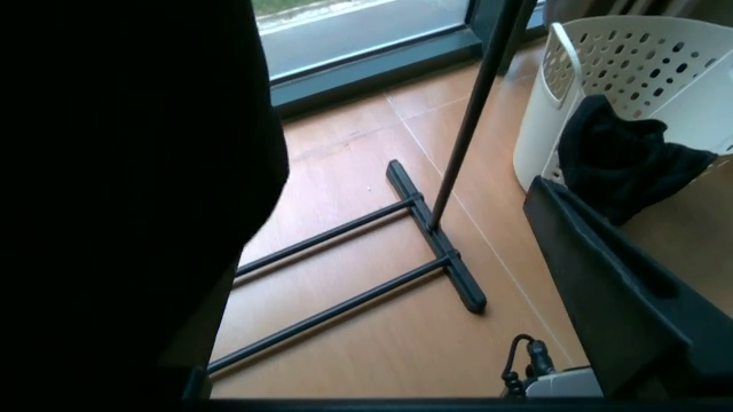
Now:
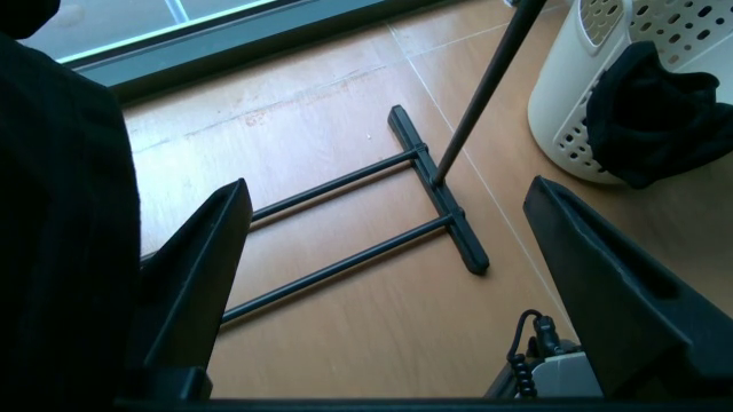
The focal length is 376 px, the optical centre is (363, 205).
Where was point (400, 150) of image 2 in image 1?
[398, 199]
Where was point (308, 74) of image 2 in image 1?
[314, 136]
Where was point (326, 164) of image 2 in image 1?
[331, 213]
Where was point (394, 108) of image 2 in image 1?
[391, 162]
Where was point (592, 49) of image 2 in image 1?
[557, 104]
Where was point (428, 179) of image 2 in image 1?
[425, 224]
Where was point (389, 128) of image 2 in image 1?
[388, 181]
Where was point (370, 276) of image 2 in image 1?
[373, 316]
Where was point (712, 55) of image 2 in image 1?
[670, 109]
